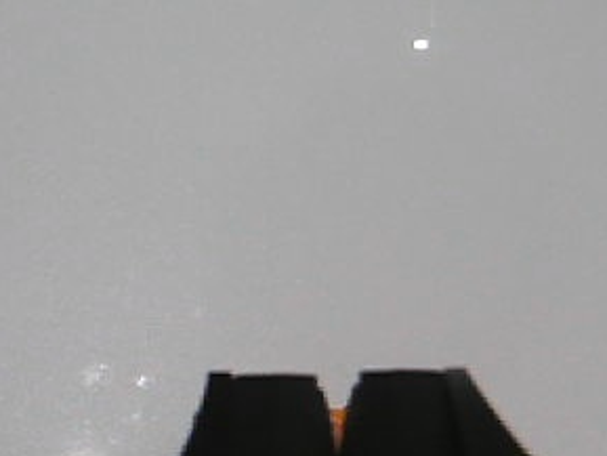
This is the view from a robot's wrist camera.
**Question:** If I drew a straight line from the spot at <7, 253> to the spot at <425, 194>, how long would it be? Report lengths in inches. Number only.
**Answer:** 6.7

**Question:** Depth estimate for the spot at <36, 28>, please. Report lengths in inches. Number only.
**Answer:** 20.1

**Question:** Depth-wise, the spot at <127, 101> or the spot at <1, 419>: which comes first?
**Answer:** spot at <1, 419>

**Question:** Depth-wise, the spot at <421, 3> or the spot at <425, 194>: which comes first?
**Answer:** spot at <425, 194>

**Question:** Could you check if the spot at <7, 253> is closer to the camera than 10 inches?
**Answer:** no

